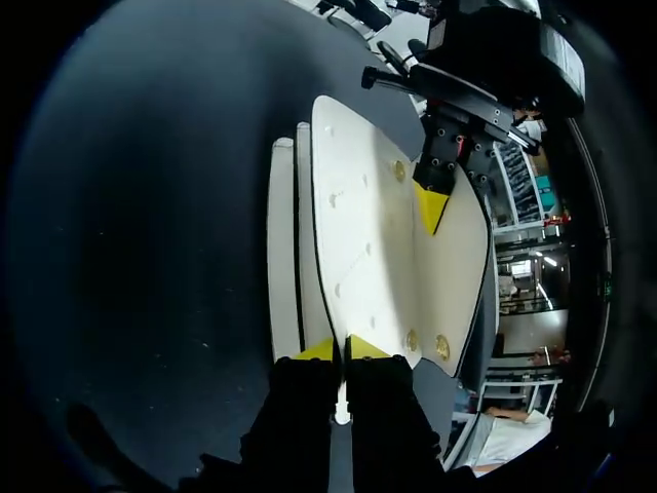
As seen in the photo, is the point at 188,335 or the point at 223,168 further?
the point at 223,168

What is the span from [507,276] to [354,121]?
441.6cm

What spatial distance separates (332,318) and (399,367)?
0.041 metres

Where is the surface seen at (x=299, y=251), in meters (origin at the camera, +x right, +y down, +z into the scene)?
(-0.028, -0.002, 0.145)

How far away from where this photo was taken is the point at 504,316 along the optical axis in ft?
9.703

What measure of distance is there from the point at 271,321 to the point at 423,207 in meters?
0.132

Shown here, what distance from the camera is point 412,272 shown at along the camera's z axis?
17.1cm

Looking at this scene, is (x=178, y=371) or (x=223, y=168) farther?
(x=223, y=168)

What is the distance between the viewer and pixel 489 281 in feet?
3.289

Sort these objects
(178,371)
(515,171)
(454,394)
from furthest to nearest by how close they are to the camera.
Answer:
(515,171)
(454,394)
(178,371)

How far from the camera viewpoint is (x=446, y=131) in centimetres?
11.2

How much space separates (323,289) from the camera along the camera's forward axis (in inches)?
4.02

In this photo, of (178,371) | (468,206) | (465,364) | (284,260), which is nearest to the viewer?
(178,371)

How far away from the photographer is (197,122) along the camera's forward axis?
10.5 centimetres

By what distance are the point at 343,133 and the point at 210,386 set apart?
0.188m

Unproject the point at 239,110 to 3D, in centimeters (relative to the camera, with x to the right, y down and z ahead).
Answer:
(-7.9, -11.3, 12.9)

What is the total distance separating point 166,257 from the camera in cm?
9.1

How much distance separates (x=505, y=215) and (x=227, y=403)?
9.973 ft

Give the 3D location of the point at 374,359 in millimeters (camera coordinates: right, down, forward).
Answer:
(14, 43, 80)

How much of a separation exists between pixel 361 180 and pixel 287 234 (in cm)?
6.3

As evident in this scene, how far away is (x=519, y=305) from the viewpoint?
2902mm

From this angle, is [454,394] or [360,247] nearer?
[360,247]

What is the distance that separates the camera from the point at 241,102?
13.0 centimetres
